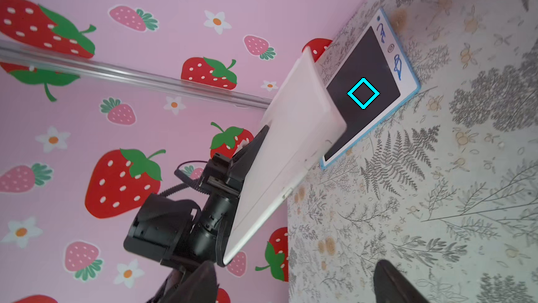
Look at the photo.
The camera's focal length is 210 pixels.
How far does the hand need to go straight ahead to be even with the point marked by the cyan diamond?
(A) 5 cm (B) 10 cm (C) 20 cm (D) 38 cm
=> D
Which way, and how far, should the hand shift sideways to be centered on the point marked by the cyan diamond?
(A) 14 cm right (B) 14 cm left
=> A
